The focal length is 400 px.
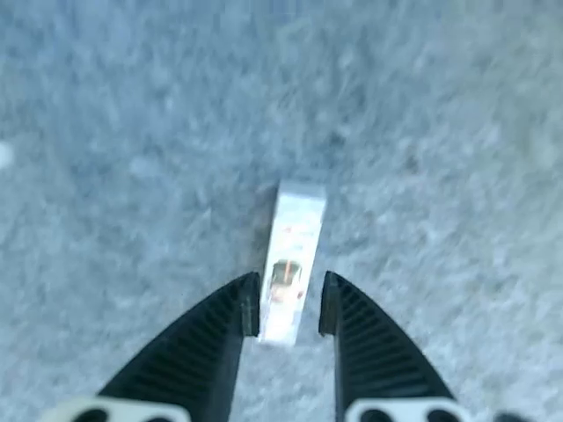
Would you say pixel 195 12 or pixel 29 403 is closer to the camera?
pixel 195 12

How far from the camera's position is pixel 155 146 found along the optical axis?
0.135 metres

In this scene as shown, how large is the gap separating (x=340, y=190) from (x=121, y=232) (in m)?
0.083

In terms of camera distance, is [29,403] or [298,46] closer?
[298,46]

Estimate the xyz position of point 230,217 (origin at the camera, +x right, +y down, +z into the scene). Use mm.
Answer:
(-22, 2, 144)

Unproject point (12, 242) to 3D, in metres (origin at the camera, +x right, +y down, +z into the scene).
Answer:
(-0.109, 0.012, 0.154)

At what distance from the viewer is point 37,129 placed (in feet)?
0.445

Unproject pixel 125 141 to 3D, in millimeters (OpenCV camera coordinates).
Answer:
(-57, -24, 135)

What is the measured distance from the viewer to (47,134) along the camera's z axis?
5.35 inches

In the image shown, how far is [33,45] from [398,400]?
0.469ft

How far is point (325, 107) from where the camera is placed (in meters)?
0.127

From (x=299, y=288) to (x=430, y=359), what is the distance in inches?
2.79

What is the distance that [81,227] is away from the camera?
150 millimetres

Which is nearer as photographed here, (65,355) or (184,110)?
(184,110)

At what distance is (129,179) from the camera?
0.141m

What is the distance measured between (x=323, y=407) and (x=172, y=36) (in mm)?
163

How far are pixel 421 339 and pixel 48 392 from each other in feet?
0.571

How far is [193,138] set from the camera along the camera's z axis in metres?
0.133

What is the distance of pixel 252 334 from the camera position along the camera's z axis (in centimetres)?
12.1

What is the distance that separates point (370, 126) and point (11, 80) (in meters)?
0.118

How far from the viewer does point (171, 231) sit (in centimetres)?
14.8
